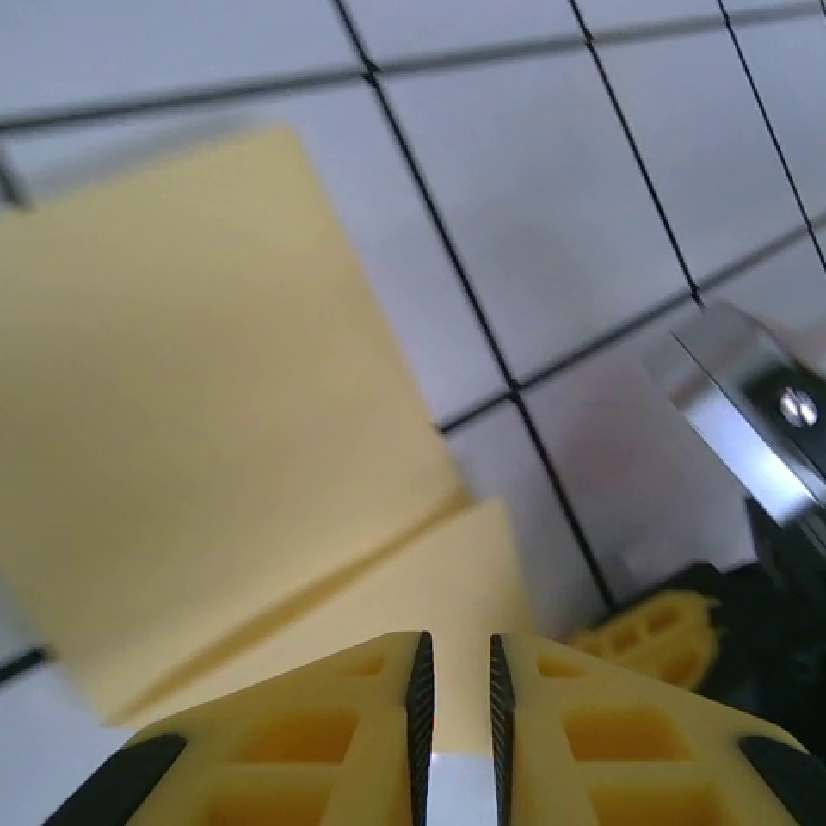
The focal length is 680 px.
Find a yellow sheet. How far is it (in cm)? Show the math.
Position in the image: (167, 417)
Opposite edges: (60, 201), (260, 611)
Apparent span = sqrt((260 - 60)^2 + (611 - 201)^2) = 456 px
Real span ≈ 9.9 cm
Depth = focal length * real span / apparent span = 680 * 9.9 / 456 = 14.8 cm
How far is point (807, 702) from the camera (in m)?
0.139
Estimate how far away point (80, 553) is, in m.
0.135
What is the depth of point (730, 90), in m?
0.295
